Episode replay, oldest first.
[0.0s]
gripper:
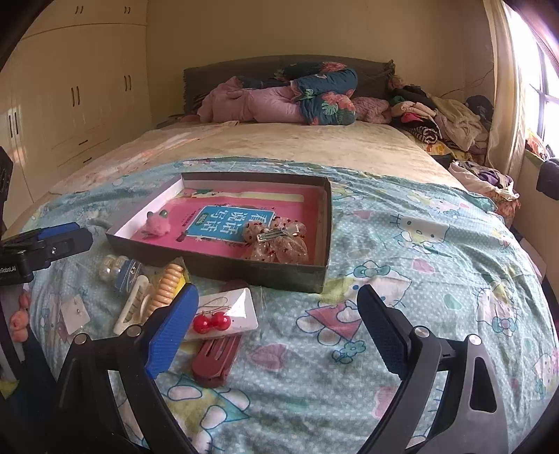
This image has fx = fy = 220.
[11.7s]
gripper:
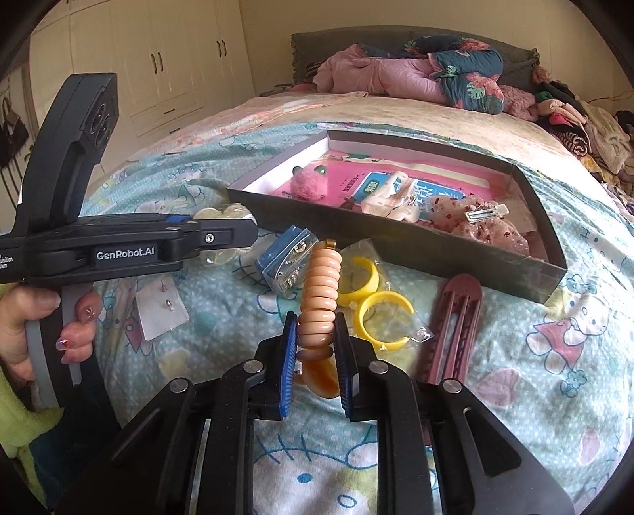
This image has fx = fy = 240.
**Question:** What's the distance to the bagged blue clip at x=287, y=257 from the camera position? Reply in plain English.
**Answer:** I'd estimate 0.160 meters.

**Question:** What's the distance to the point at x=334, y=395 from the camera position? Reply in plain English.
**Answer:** Estimated at 0.095 meters.

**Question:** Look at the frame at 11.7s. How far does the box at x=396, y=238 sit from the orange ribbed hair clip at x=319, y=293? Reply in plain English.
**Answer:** My estimate is 0.076 meters.

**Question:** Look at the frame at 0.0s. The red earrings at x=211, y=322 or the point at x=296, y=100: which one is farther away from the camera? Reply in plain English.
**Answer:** The point at x=296, y=100 is the more distant one.

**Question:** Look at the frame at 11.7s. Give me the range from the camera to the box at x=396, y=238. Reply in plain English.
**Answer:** Maybe 0.159 meters.

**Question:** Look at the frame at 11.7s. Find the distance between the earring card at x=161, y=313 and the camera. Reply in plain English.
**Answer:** It's 0.157 meters away.

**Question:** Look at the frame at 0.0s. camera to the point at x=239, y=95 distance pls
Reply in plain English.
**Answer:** Roughly 1.216 meters.

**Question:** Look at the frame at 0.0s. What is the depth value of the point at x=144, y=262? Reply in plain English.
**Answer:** 0.240 meters from the camera.

